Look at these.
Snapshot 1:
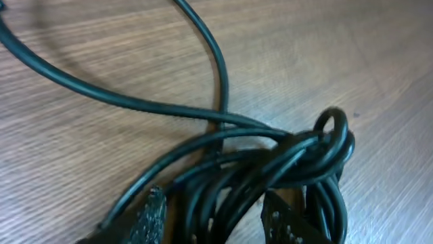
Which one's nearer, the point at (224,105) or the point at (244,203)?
the point at (244,203)
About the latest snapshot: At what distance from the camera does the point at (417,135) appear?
around 23.3 centimeters
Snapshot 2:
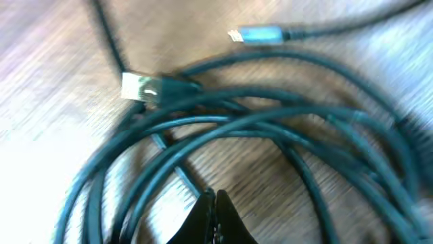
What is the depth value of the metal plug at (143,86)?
around 9.7 centimeters
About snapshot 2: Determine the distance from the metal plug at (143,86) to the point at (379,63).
around 12.2 centimeters
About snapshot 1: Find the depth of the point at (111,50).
around 12.5 centimeters
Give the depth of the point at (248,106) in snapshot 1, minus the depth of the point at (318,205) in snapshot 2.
4.3 centimeters
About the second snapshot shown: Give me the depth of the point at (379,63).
around 11.6 centimeters
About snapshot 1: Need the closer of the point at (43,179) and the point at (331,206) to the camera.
the point at (43,179)
